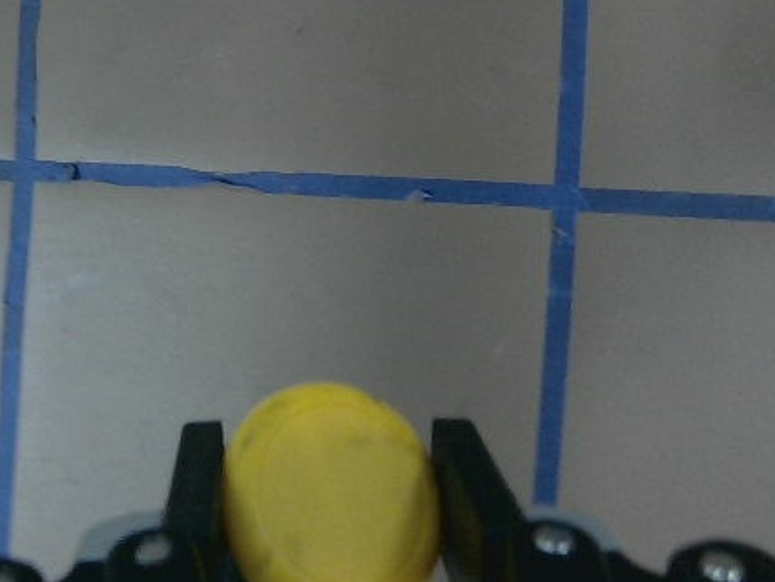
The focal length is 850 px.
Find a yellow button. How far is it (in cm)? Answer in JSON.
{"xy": [330, 506], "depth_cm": 13.8}
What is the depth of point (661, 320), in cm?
34.6
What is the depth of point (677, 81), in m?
0.344
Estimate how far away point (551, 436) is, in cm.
35.3
